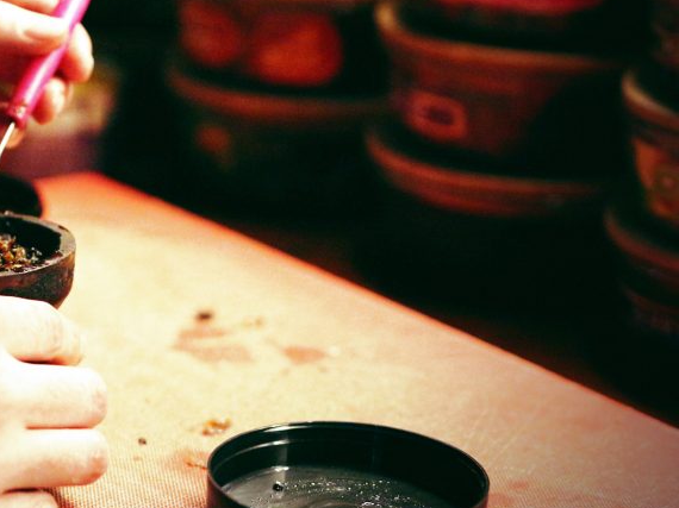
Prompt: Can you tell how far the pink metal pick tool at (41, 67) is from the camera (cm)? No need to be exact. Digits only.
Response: 76

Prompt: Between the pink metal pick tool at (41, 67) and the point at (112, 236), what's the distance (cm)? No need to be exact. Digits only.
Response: 15

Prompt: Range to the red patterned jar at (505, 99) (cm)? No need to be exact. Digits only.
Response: 85

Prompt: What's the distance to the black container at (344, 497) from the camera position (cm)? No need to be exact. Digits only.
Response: 66

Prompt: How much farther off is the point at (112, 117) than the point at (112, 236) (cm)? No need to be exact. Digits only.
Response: 19

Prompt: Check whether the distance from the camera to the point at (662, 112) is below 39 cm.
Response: No.

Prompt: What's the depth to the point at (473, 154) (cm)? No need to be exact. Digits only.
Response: 87

